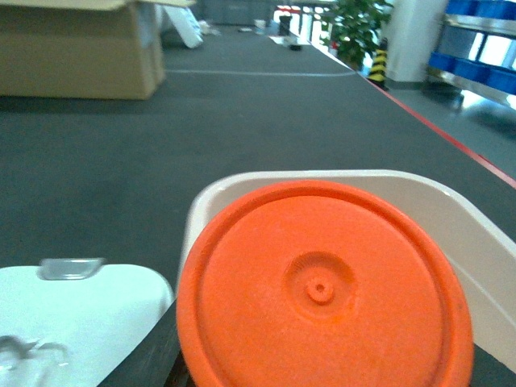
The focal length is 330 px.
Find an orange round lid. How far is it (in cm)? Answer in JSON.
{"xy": [314, 285], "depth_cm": 6.3}
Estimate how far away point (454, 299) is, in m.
0.062
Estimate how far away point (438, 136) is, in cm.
81.5
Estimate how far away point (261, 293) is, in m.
0.062
